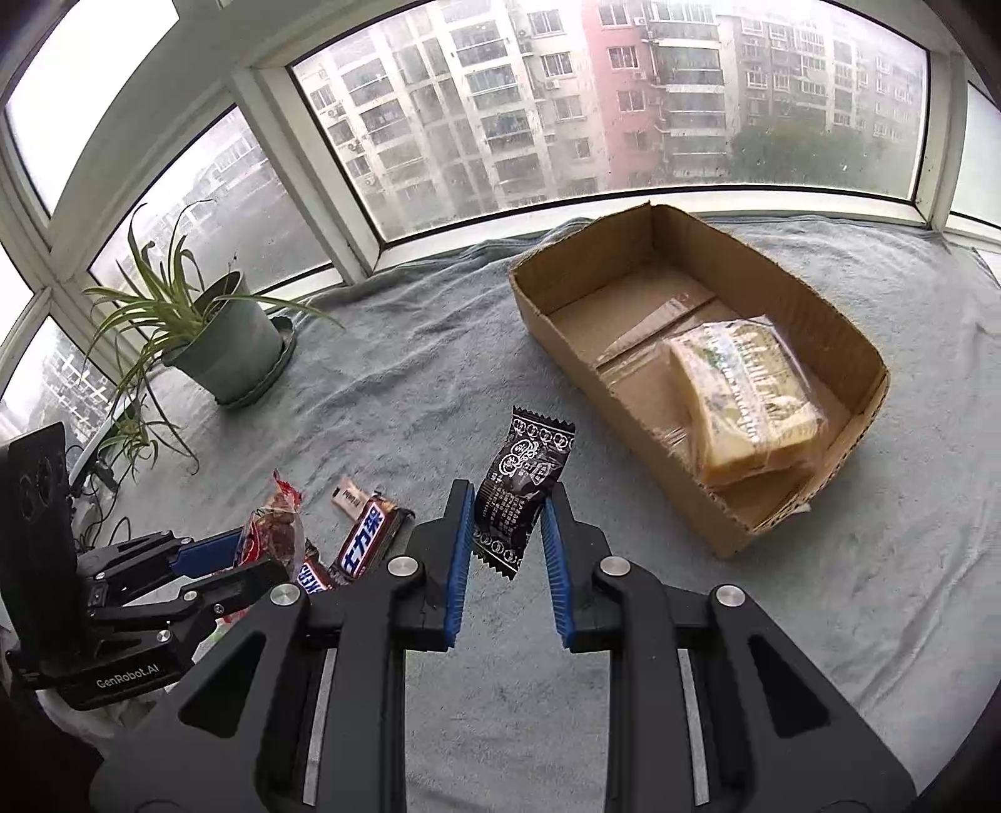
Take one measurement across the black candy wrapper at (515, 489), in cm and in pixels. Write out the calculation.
Physical size ~ 5.2 cm
Edges: (484, 563), (547, 416)
Size in pixels = sqrt((547 - 484)**2 + (563 - 416)**2) = 160 px
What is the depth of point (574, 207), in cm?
40.1
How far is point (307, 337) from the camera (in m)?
0.43
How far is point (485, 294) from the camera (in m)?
0.37
